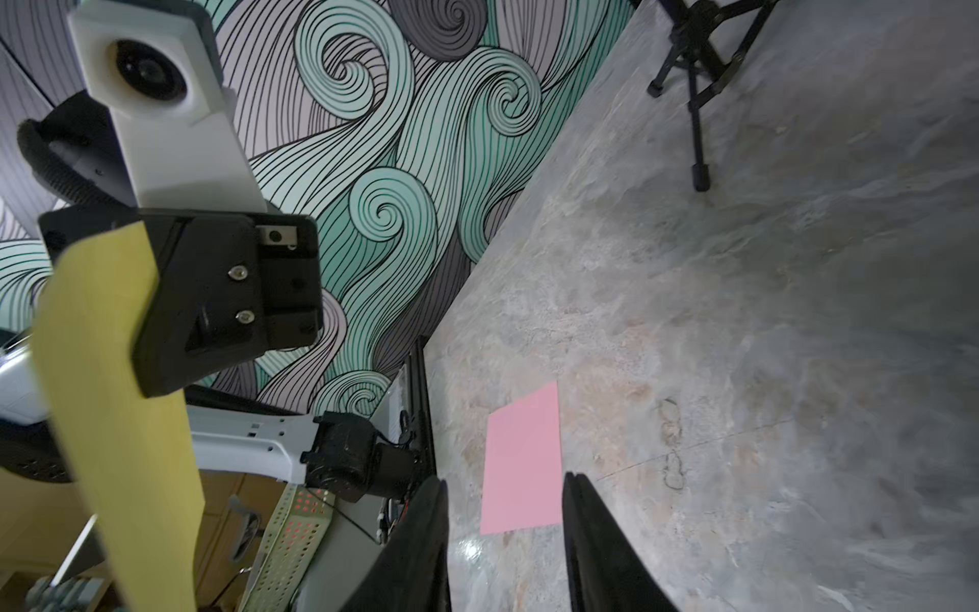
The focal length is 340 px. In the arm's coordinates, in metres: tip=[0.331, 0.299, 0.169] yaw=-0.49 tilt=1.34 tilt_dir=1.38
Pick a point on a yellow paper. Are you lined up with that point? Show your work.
Yellow paper: pixel (100, 302)
Going straight down, the gripper lands at: (764, 562)
Error right in the picture ≈ -0.051 m
Error up in the picture ≈ 0.041 m
Picture right, in the arm's axes = (cos(yaw), sin(yaw)) = (cos(-0.49), sin(-0.49)) = (0.882, -0.471)
Picture up, in the arm's axes = (-sin(yaw), cos(yaw)) = (0.471, 0.882)
Move = error right * picture right + error up * picture up = -0.051 * (0.882, -0.471) + 0.041 * (0.471, 0.882) = (-0.026, 0.060) m
New position = tip + move = (0.331, 0.299) + (-0.026, 0.060) = (0.305, 0.359) m
Length of the move = sqrt((-0.026)^2 + 0.060^2) = 0.065 m
Lined up (within 0.02 m)? 0.065 >= 0.02, so no
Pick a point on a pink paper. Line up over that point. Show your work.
Pink paper: pixel (521, 477)
Going straight down, the gripper lands at: (764, 562)
Error right in the picture ≈ -0.183 m
Error up in the picture ≈ 0.082 m
Picture right, in the arm's axes = (cos(yaw), sin(yaw)) = (cos(-0.49), sin(-0.49)) = (0.882, -0.471)
Picture up, in the arm's axes = (-sin(yaw), cos(yaw)) = (0.471, 0.882)
Move = error right * picture right + error up * picture up = -0.183 * (0.882, -0.471) + 0.082 * (0.471, 0.882) = (-0.123, 0.159) m
New position = tip + move = (0.331, 0.299) + (-0.123, 0.159) = (0.208, 0.458) m
Length of the move = sqrt((-0.123)^2 + 0.159^2) = 0.201 m
Lined up already (within 0.02 m)? 0.201 >= 0.02, so no
